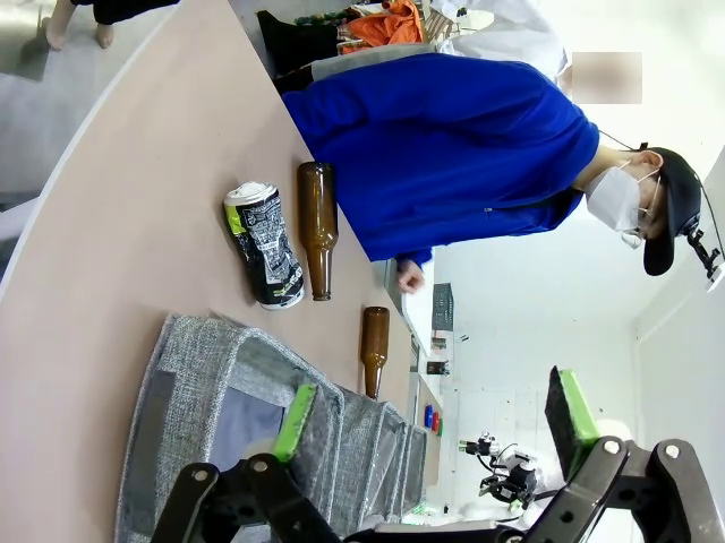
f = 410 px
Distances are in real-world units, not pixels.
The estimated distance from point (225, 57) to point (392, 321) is 31.6 inches.
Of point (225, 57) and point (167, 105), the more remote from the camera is point (225, 57).
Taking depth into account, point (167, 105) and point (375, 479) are 28.9 inches apart.
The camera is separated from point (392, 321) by 42.1 inches.
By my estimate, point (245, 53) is 16.6 inches from the camera.
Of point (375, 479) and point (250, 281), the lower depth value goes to point (250, 281).
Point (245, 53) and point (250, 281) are 10.6 inches apart.
